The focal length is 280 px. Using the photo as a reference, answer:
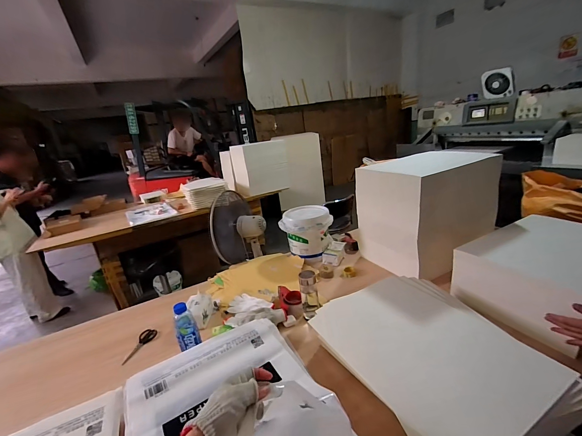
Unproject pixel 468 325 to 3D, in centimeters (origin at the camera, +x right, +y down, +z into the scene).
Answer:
(46.1, 28.1, 73.3)

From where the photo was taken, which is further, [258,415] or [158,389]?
[158,389]

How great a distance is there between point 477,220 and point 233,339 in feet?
3.490

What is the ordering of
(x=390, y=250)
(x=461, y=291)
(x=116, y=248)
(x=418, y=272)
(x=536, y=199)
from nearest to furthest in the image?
(x=461, y=291), (x=418, y=272), (x=390, y=250), (x=536, y=199), (x=116, y=248)

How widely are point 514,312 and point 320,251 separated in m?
0.786

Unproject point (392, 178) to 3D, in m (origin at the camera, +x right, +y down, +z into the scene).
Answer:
(0.416, -0.163, 1.152)

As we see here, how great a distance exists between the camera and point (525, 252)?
113.8cm

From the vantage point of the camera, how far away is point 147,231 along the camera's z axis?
2386mm

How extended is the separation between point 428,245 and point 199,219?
191.1 cm

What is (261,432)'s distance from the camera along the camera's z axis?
23.34 inches

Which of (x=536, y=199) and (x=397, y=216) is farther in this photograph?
(x=536, y=199)

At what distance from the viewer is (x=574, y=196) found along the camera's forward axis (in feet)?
5.242

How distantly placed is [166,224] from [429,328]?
2.225 metres

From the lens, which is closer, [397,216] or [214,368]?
[214,368]

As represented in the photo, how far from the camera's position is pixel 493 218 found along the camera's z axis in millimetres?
1231

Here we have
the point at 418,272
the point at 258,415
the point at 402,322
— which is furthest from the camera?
the point at 418,272

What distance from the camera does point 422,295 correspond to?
0.870 meters

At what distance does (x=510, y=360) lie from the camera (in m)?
0.664

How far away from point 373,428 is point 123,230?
2.277m

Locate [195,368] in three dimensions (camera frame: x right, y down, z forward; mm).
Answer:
(-256, 406, 757)

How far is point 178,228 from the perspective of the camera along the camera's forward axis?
2.466 m

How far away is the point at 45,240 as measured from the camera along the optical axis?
2.098 metres

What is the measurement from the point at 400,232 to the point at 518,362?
608 mm
